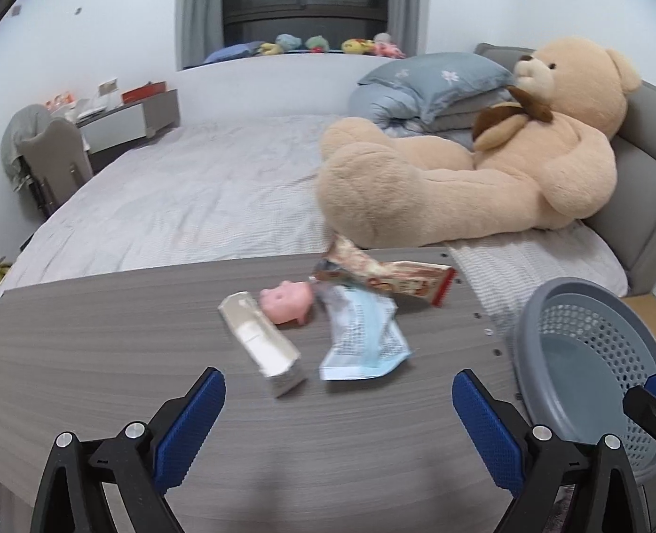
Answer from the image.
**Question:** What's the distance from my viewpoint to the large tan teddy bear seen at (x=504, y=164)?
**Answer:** Approximately 61.0 cm.

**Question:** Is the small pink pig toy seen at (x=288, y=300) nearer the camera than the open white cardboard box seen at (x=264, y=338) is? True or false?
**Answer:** False

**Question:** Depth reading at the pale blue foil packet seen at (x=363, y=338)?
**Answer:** It's 20.1 cm away.

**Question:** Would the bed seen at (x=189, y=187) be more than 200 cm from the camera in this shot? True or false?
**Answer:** False

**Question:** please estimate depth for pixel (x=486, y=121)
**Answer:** About 64.2 cm.

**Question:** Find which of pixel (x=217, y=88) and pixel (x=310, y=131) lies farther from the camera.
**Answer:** Pixel (x=217, y=88) is the farther one.

